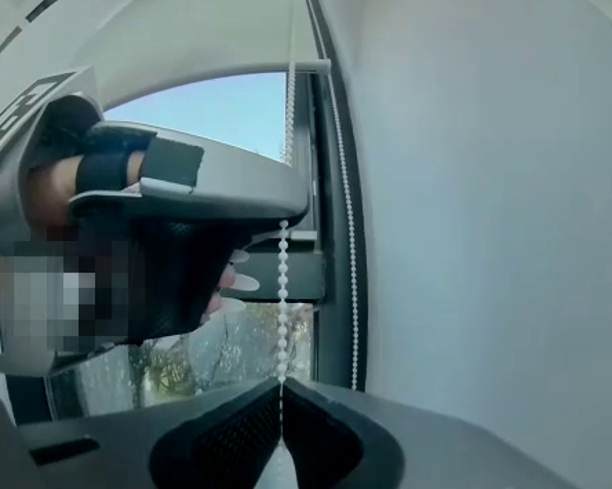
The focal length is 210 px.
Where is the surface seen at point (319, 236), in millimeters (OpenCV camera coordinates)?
(17, -11, 275)

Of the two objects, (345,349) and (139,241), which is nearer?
(139,241)

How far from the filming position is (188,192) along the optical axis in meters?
0.09

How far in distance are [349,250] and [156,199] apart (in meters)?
0.18

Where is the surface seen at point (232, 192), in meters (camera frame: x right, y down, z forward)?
(-0.035, -0.026, 0.098)

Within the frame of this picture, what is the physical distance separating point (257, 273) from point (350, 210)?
0.14m

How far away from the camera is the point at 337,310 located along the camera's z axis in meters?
0.21

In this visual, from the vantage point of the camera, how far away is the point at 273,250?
26.8 centimetres

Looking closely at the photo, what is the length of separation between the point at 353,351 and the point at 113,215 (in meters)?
0.22

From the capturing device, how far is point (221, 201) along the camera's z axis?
0.315 ft

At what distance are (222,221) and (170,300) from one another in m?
0.06

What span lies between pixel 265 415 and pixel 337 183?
0.23 m

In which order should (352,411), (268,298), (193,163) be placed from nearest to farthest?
1. (352,411)
2. (193,163)
3. (268,298)

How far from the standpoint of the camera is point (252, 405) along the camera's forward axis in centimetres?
5.4

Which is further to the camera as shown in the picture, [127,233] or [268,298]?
[268,298]

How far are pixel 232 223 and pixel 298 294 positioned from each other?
0.17m

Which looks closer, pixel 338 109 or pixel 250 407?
pixel 250 407

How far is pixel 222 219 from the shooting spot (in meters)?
0.10

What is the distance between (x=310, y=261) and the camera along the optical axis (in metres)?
0.27

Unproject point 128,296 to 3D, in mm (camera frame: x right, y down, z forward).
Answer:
(-104, 28, 95)

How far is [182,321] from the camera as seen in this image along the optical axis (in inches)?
4.32

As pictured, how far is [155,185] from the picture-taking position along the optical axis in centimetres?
7.9

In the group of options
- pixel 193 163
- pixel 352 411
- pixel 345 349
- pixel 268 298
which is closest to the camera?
pixel 352 411
